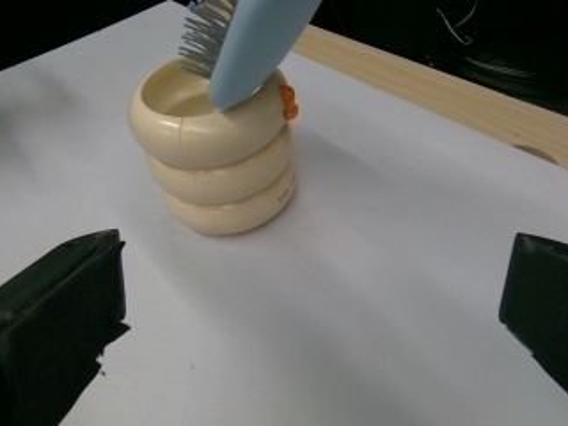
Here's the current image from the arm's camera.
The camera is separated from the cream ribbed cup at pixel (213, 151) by 21.8 cm.
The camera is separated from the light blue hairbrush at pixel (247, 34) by 15.8 cm.
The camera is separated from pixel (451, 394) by 19.9 cm.
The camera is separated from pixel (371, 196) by 29.4 cm.
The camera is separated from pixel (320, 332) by 22.8 cm.
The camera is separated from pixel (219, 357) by 22.3 cm.
